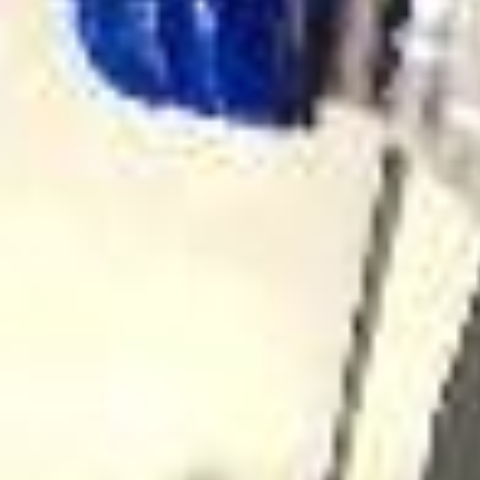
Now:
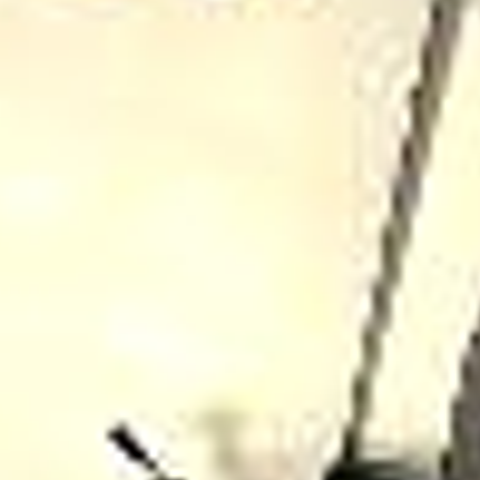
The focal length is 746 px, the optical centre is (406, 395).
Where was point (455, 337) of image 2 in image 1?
[426, 395]
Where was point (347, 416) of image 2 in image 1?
[329, 470]
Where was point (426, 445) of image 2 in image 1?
out of view
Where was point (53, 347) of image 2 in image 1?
[41, 420]
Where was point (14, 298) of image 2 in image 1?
[6, 366]
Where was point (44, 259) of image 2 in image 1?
[35, 328]
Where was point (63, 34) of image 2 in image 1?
[57, 117]
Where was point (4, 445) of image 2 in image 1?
out of view
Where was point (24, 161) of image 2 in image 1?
[18, 235]
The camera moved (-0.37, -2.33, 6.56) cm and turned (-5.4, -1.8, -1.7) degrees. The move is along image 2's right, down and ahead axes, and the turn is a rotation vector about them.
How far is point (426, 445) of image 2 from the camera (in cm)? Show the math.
Same point in image 1: out of view, so can't triangulate
Depth by eye ≈ 138.2 cm
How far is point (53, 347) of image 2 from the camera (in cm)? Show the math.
Same point in image 1: (41, 420)
Lens distortion: too large to triangulate
Depth by eye ≈ 127.2 cm
